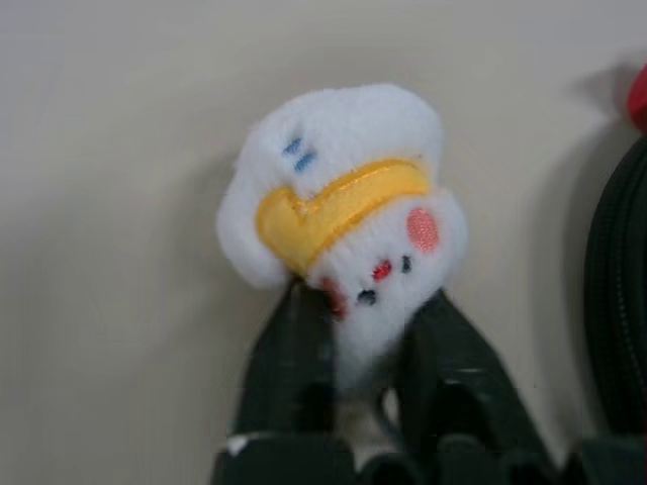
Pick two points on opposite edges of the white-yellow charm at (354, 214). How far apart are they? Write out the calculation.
Real size ≈ 5.1 cm
Edge pixels: (271, 113), (426, 300)
Size in the image = sqrt((426 - 271)^2 + (300 - 113)^2) = 243 px
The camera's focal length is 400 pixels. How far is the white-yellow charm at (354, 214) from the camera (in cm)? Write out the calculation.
Depth = focal length * real size / size in the image = 400 * 5.1 / 243 = 8.4 cm
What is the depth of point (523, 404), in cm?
6.2
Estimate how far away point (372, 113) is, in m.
0.083
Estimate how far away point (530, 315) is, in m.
0.104
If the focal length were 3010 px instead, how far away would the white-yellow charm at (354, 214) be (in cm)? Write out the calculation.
Depth = focal length * real size / size in the image = 3010 * 5.1 / 243 = 63.2 cm
